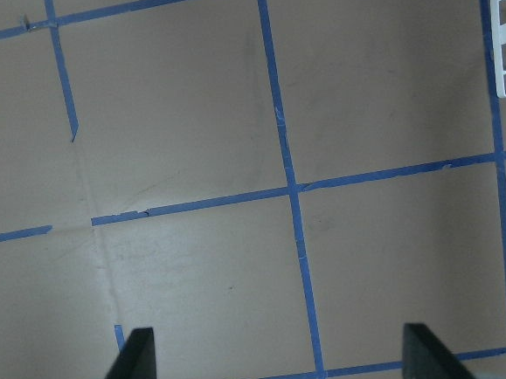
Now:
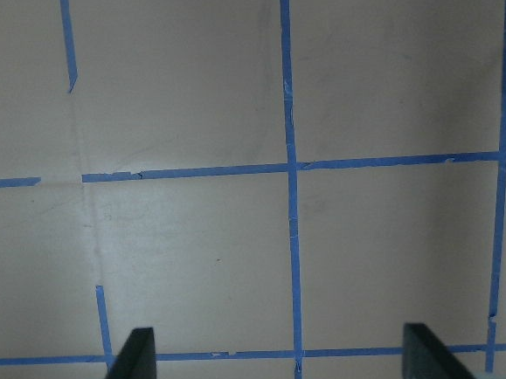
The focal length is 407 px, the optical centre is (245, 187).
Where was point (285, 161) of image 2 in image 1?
[285, 184]
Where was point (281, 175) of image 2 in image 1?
[283, 198]
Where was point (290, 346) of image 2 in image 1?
[312, 367]
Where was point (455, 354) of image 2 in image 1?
[479, 358]
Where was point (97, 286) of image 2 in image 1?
[115, 326]
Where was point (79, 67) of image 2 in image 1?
[79, 117]
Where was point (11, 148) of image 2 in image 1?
[22, 200]
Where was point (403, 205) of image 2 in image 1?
[406, 215]
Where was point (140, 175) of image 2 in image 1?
[146, 213]
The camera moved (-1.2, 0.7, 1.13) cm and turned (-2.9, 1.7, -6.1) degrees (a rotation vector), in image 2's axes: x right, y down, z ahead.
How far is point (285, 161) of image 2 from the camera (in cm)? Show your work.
Match in image 1: (285, 184)
Lens distortion: small
Without the rotation = (285, 184) rotated by (2.9, -1.7, 6.1) degrees = (274, 167)
Parallax in x = 274 - 285 = -11 px
Pixels from centre = 274 - 245 = 29 px
Depth = (focal length * move right - pixels from centre * move ahead) / parallax = (407 * (-1.2) - 29 * 1.13) / (-11) = (-488.4 - 32.77) / (-11) = -521.17 / (-11) = 47.4 cm
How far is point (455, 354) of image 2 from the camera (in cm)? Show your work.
Match in image 1: (479, 358)
Lens distortion: small
Without the rotation = (479, 358) rotated by (2.9, -1.7, 6.1) degrees = (441, 354)
Parallax in x = 441 - 455 = -14 px
Pixels from centre = 441 - 245 = 196 px
Depth = (focal length * move right - pixels from centre * move ahead) / parallax = (407 * (-1.2) - 196 * 1.13) / (-14) = (-488.4 - 221.48) / (-14) = -709.88 / (-14) = 50.7 cm
